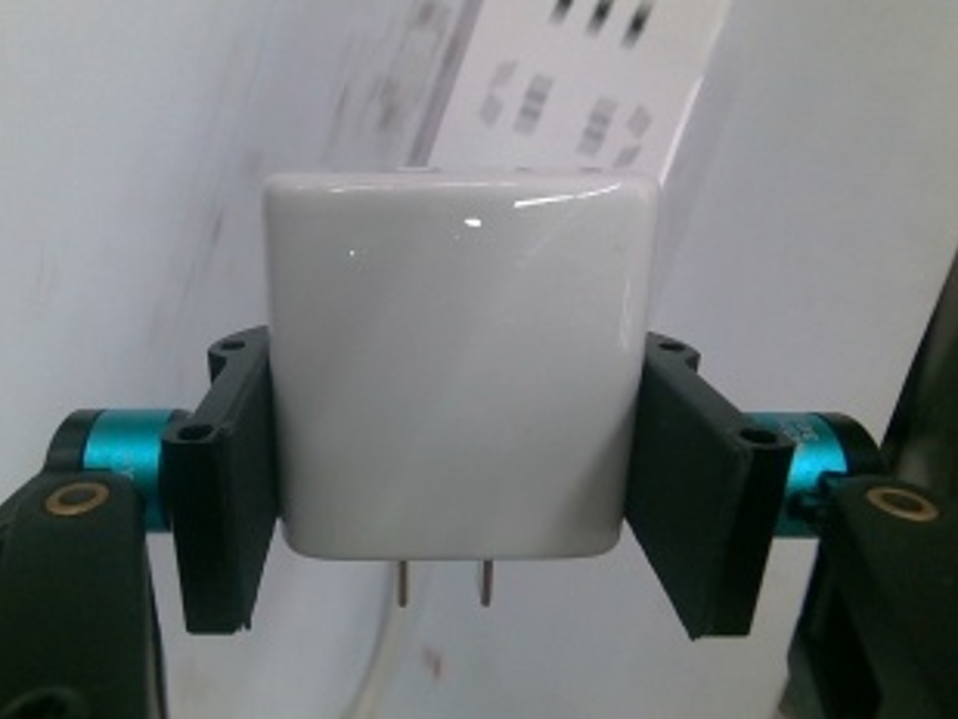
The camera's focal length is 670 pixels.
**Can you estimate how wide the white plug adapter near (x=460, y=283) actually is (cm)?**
5.0 cm.

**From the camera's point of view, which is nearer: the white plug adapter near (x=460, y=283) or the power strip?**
The white plug adapter.

